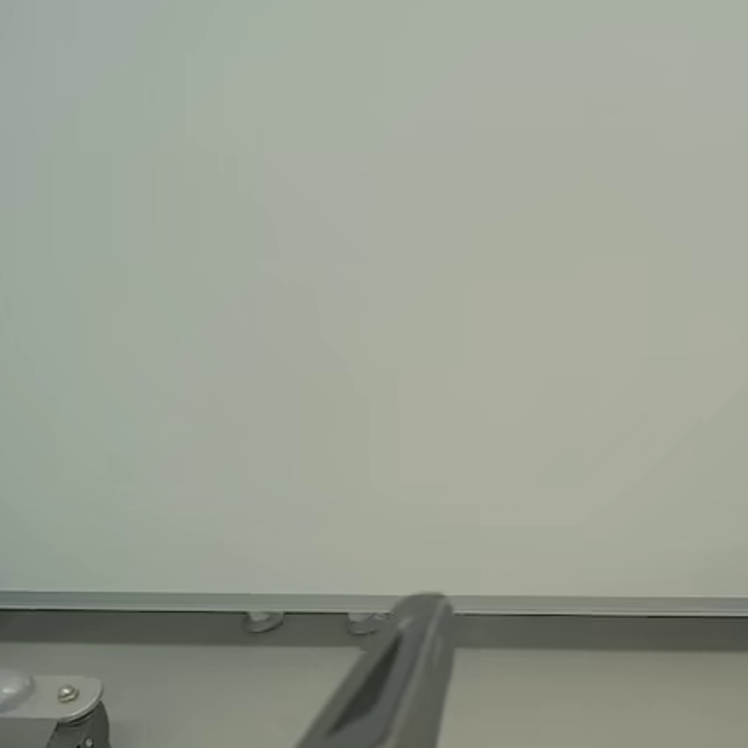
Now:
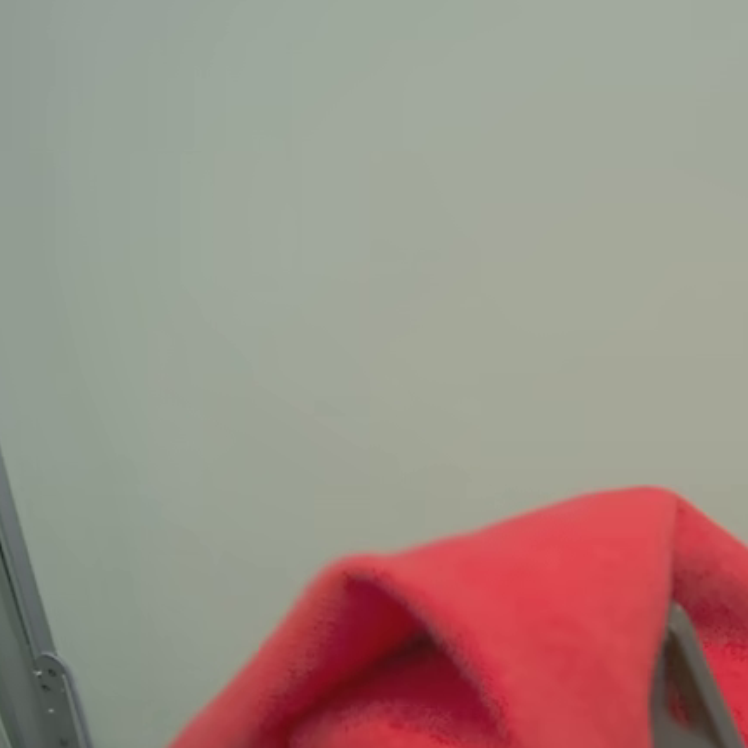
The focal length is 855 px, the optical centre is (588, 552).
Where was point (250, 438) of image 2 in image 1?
out of view
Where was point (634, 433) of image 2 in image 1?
[424, 82]
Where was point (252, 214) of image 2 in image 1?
out of view
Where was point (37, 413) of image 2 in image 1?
out of view
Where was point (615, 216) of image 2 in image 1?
out of view
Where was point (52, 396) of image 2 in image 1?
out of view
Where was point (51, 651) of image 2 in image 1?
out of view
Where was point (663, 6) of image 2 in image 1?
out of view
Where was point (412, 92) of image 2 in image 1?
out of view
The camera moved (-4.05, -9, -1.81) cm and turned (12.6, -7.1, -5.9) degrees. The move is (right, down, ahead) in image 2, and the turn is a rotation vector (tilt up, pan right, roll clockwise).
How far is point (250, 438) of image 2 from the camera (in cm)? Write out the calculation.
Match in image 1: out of view, so can't triangulate
Depth by eye ≈ 65.6 cm
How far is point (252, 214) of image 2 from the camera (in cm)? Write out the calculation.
Match in image 1: out of view, so can't triangulate
Depth by eye ≈ 58.1 cm
